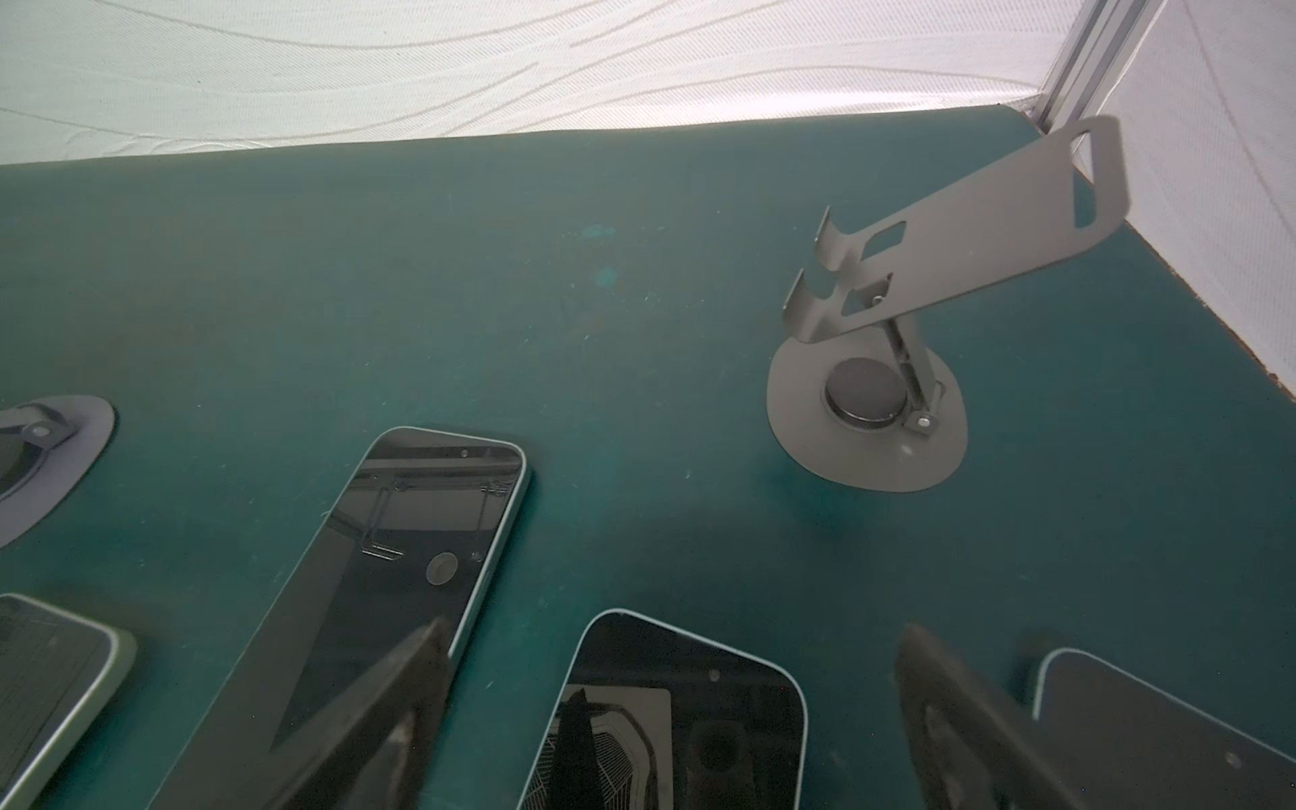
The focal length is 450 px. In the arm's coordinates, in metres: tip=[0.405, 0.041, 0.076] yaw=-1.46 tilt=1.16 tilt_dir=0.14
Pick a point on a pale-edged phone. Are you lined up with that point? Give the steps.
Pale-edged phone: pixel (673, 723)
Going straight down, the gripper lands at: (676, 702)
Gap right in the image ≈ -0.002 m
Gap up in the image ≈ -0.006 m
Image right, in the arm's axes = (cos(yaw), sin(yaw)) = (cos(-1.46), sin(-1.46)) = (0.111, -0.994)
Image up, in the arm's axes = (-sin(yaw), cos(yaw)) = (0.994, 0.111)
Move = gap right × image right + gap up × image up = -0.002 × (0.111, -0.994) + (-0.006) × (0.994, 0.111) = (-0.006, 0.001) m
Goal = tip + move = (0.405, 0.041) + (-0.006, 0.001) = (0.399, 0.042) m
Length of the move = √((-0.006)² + 0.001²) = 0.006 m
Lined up (within 0.02 m)? 0.006 < 0.02, so yes
